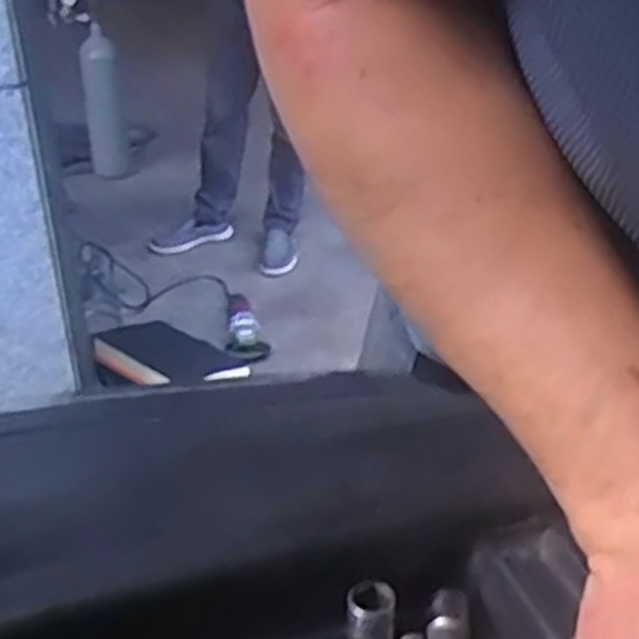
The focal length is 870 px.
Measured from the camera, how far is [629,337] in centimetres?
26.6

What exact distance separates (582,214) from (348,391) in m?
0.199

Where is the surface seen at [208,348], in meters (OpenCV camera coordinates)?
(-0.292, 0.080, 2.330)

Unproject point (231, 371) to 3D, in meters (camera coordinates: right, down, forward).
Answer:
(-0.187, 0.112, 1.871)

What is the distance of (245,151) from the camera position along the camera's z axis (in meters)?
2.683

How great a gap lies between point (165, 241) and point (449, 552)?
2537 millimetres

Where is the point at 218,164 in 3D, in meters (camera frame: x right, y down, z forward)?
(-0.297, -0.456, 2.684)

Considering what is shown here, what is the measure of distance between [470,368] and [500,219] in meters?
0.049

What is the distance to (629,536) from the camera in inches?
10.00

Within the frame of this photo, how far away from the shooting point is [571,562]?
0.993 feet

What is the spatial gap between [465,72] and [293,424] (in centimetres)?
19.1

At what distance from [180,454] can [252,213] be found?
2.389 m

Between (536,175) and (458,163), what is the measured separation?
0.025 meters

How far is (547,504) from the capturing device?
312 millimetres

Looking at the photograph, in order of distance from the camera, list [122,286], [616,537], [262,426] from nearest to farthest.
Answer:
[616,537] → [262,426] → [122,286]

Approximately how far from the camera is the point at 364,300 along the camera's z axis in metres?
2.382

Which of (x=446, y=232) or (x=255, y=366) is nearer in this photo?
(x=446, y=232)

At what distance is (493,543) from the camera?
0.313 metres

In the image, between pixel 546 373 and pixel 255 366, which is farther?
pixel 255 366

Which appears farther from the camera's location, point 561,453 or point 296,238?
point 296,238

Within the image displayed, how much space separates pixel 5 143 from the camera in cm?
143.4

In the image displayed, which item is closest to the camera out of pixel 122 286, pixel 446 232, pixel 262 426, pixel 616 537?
pixel 616 537

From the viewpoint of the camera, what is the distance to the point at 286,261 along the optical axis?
260.7cm
